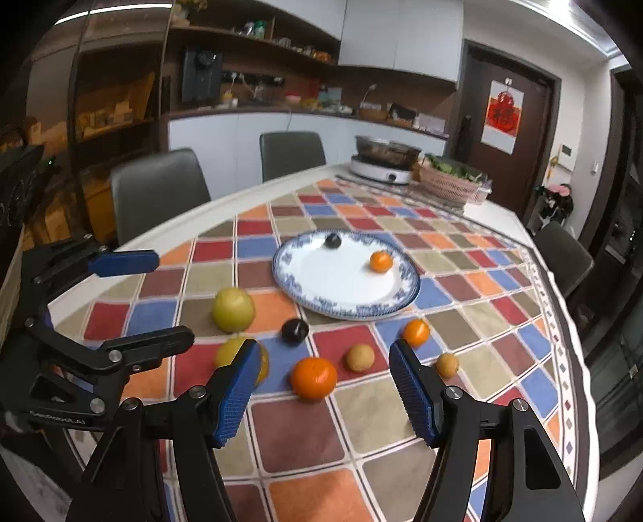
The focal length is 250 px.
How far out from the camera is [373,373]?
0.234 m

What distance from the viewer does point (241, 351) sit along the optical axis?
0.108 m

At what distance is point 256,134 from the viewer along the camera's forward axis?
1127mm

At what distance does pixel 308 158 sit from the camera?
39.99 inches

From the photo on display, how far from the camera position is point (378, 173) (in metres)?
0.789

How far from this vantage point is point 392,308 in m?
0.296

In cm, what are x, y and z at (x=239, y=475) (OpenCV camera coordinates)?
(-6.7, 15.5, 13.8)

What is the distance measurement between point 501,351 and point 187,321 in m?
0.404

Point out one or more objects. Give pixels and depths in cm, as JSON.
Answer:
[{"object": "large orange", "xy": [314, 378], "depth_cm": 19.2}, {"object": "dining table", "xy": [402, 421], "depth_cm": 19.2}, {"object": "cluttered counter", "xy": [260, 109], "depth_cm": 106.6}, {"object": "dark plum", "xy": [294, 331], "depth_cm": 24.2}, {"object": "plate", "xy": [321, 299], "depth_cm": 30.2}]

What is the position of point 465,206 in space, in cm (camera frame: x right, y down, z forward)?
(51.9, -25.9, 78.8)

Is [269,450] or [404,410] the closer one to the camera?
[269,450]

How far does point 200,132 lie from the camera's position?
0.846m

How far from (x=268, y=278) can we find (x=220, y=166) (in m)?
0.974

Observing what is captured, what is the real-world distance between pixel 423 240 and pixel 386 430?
402 mm

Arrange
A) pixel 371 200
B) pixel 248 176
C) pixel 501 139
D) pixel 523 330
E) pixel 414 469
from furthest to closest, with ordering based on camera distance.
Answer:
pixel 501 139, pixel 248 176, pixel 371 200, pixel 523 330, pixel 414 469

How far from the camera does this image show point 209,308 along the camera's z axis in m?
0.277

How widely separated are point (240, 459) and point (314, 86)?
2607 mm

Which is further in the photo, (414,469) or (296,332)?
(296,332)
